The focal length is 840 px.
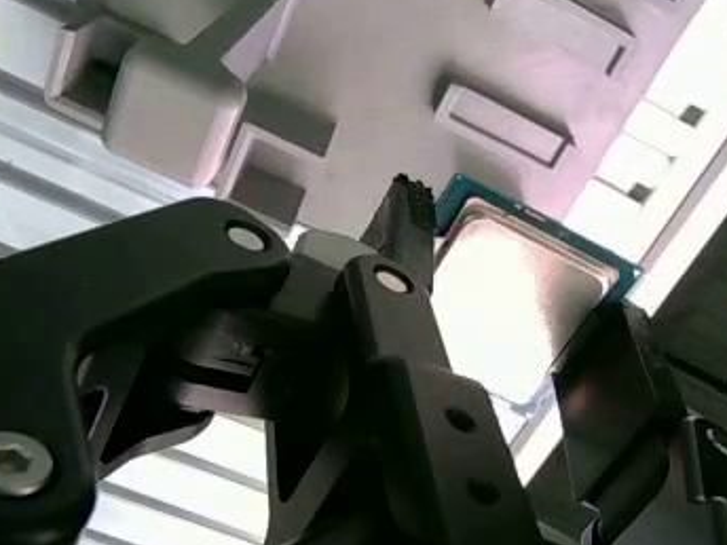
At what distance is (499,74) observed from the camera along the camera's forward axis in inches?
13.47

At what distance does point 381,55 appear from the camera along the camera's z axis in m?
0.343

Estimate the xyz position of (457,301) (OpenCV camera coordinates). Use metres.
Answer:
(0.018, 0.006, 0.159)

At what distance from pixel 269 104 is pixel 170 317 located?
0.869 ft

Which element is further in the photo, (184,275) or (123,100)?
(123,100)

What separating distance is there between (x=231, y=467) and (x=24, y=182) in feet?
0.589

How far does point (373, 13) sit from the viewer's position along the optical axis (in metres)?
0.336

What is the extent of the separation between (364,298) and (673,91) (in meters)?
0.282

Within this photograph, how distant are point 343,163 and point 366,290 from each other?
26.0cm

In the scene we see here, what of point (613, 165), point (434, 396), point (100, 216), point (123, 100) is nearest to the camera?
point (434, 396)

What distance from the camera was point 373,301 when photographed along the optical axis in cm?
10.9

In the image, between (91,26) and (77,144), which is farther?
(77,144)

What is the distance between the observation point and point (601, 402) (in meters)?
0.144

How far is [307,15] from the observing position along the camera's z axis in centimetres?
33.9

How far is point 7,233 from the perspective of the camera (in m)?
0.403

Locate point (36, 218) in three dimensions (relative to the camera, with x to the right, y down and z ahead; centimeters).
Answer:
(-14.7, -2.4, 39.8)

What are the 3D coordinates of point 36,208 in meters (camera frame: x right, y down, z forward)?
(-0.146, -0.028, 0.396)

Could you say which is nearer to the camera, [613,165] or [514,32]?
[514,32]

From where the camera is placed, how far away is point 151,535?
0.487 metres

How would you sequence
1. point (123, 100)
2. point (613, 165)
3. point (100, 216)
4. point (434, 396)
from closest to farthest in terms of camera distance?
point (434, 396), point (123, 100), point (613, 165), point (100, 216)

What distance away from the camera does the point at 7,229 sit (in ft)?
1.320

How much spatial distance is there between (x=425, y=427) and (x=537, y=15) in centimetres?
26.8

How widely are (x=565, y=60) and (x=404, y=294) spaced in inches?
9.86
